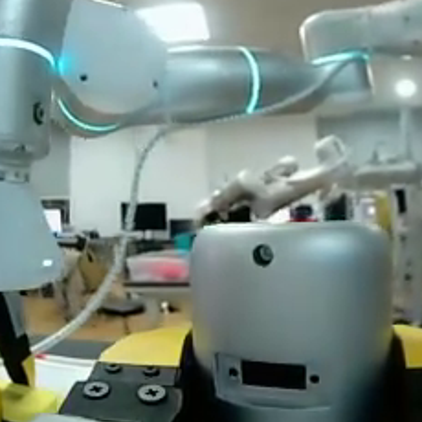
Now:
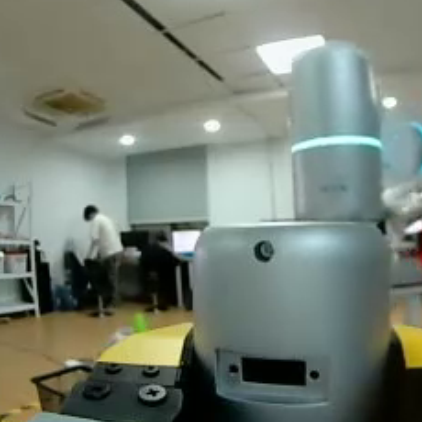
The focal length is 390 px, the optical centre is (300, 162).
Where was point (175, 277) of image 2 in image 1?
hidden
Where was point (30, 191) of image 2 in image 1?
out of view
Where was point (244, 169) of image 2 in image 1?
[108, 145]
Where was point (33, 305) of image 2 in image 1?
out of view
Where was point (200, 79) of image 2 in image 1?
hidden
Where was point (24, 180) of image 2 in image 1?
out of view
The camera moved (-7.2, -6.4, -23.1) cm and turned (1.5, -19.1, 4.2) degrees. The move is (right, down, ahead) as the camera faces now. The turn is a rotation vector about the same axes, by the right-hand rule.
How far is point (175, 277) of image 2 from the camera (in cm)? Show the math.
Same point in image 1: hidden, so can't triangulate
Estimated depth ≈ 498.3 cm
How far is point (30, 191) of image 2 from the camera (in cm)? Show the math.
Same point in image 1: out of view, so can't triangulate
Estimated depth ≈ 418.7 cm
